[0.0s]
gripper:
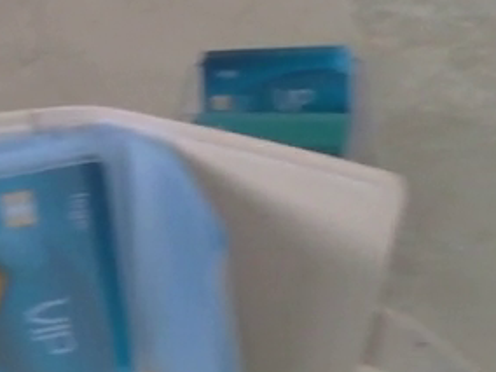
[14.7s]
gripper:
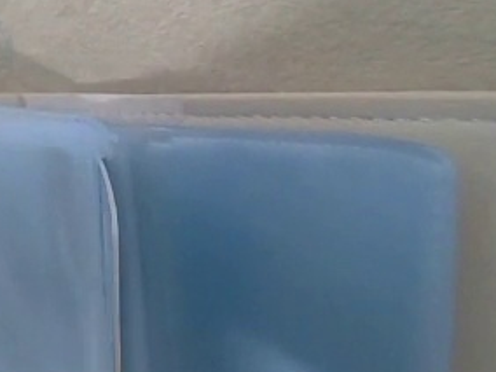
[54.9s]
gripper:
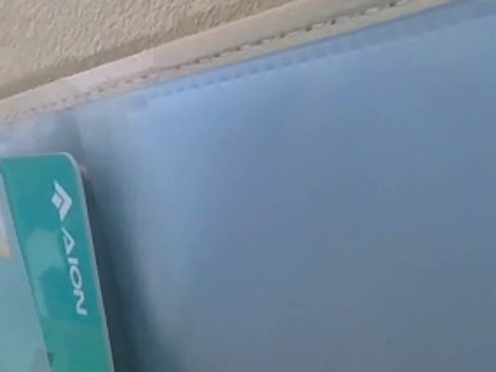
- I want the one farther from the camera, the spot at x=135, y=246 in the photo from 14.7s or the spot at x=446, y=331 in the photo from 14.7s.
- Between the spot at x=135, y=246 in the photo from 14.7s and the spot at x=446, y=331 in the photo from 14.7s, the object deeper in the scene is the spot at x=135, y=246 in the photo from 14.7s.
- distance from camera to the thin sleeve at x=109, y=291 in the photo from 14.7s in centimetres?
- From where the picture was taken, the thin sleeve at x=109, y=291 in the photo from 14.7s is about 12.8 cm away.
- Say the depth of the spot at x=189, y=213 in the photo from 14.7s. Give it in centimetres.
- The distance between the lens and the spot at x=189, y=213 in the photo from 14.7s is 11.7 cm.
